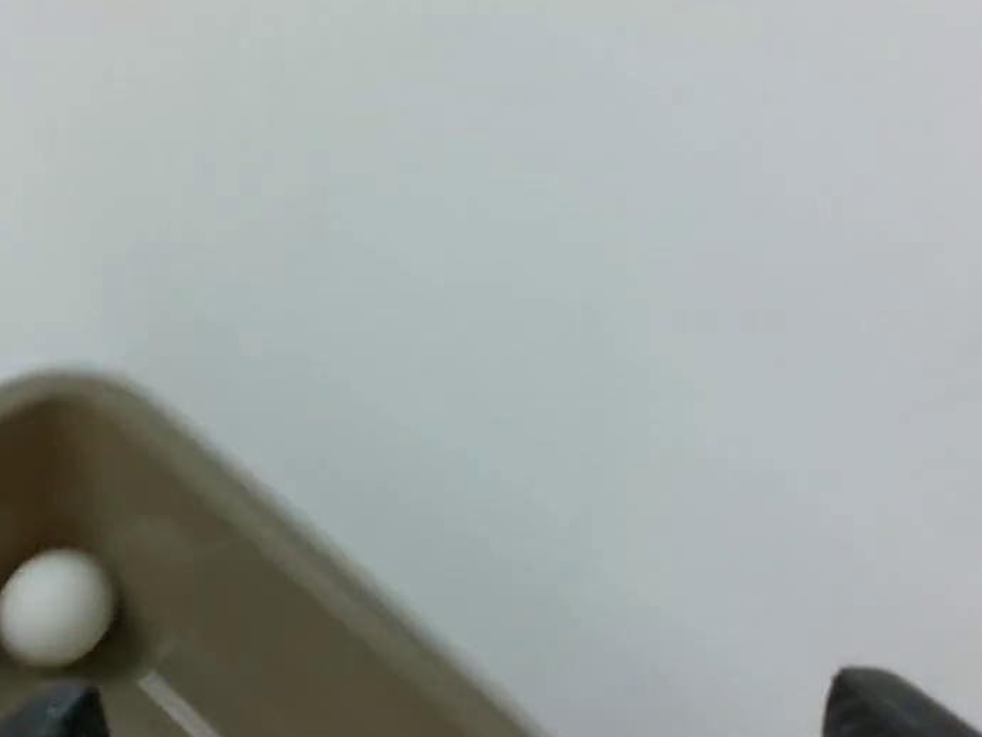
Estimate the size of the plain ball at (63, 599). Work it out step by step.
True size: about 4.7 cm
Endpoints: (9, 654), (99, 564)
Size in pixels = sqrt((99 - 9)^2 + (654 - 564)^2) = 127 px
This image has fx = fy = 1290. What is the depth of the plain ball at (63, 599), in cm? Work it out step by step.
Depth = focal length * true size / size in pixels = 1290 * 4.7 / 127 = 47.7 cm
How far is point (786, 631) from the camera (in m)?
0.328
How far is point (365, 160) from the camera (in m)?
0.352
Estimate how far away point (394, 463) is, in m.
0.409
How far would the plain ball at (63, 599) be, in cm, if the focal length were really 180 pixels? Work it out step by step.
Depth = focal length * true size / size in pixels = 180 * 4.7 / 127 = 6.7 cm
